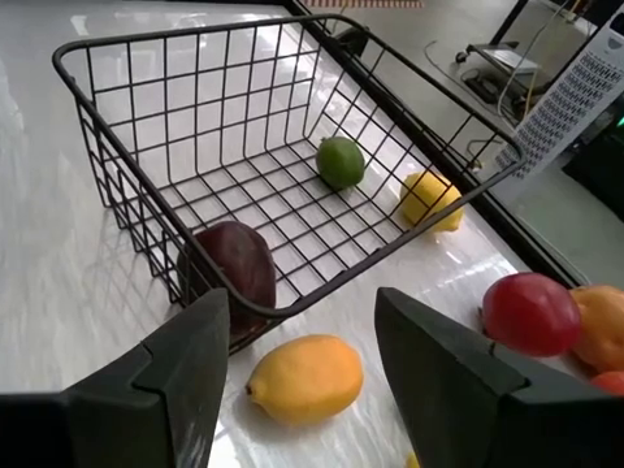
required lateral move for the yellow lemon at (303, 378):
right
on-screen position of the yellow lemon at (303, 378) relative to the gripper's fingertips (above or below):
below
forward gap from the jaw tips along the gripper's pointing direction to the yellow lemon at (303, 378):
12 centimeters
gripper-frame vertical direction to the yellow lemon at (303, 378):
down
